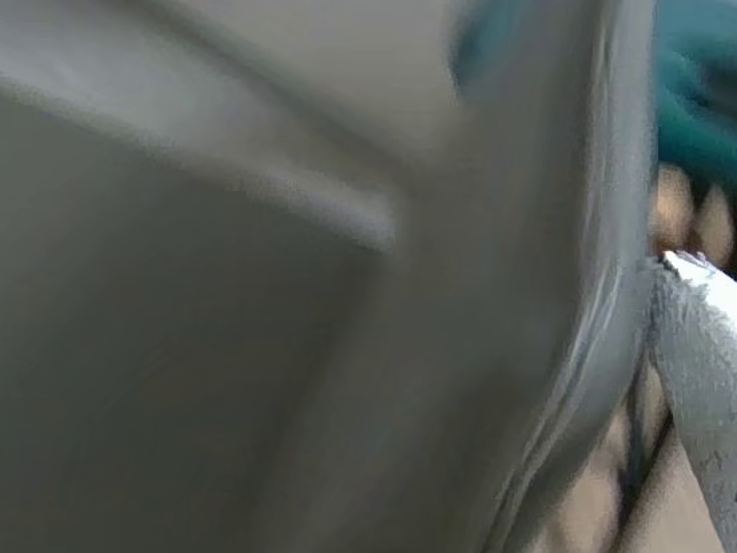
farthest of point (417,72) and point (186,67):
point (186,67)
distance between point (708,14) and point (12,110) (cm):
73
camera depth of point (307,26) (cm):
178
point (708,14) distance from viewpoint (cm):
98
